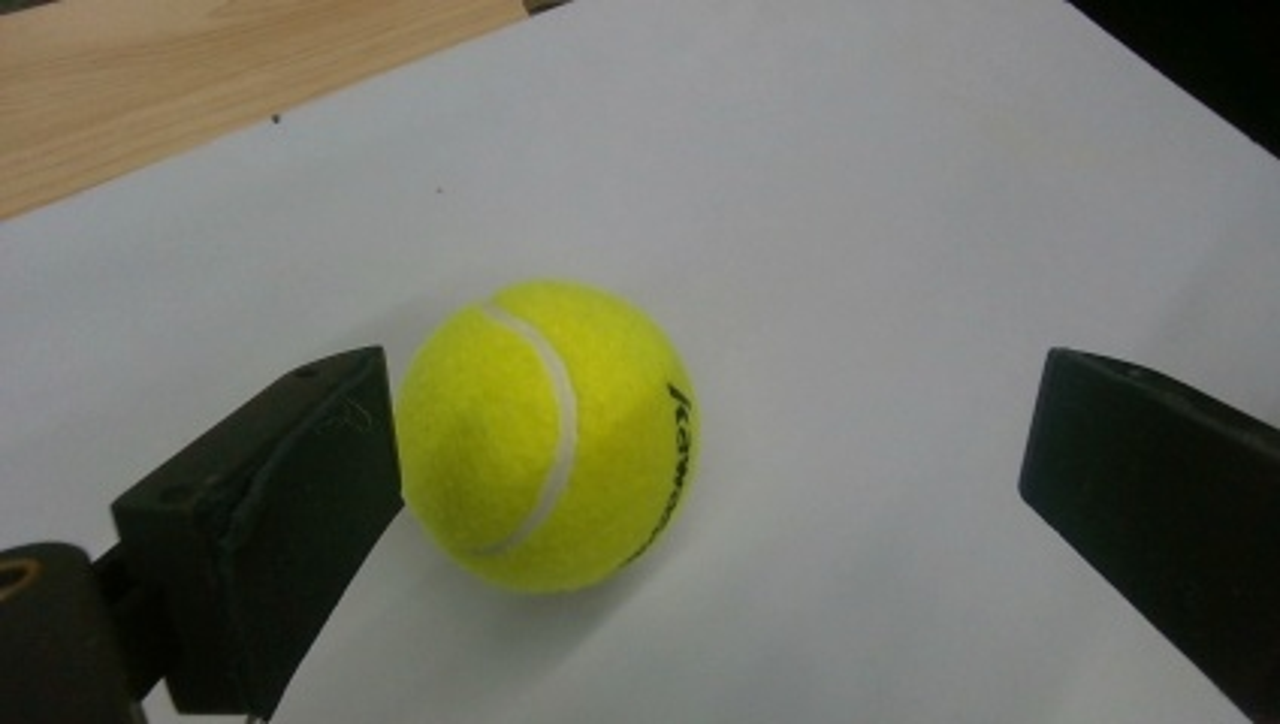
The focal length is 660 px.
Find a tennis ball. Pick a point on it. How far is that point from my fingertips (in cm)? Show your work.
Where the fingertips would meet: at (698, 374), depth: about 11.2 cm
Tennis ball: at (544, 405), depth: about 11.8 cm
Forward = object depth - fingertip depth = 11.8 - 11.2 = 0.6 cm
Right of the fingertips: about -2.7 cm
Down from the fingertips: about 0.6 cm
Total distance = sqrt(forward^2 + right^2 + down^2) = sqrt(0.6^2 + (-2.7)^2 + 0.6^2) = 2.8 cm
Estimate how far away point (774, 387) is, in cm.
21.0
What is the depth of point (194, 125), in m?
0.222
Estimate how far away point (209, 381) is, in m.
0.171
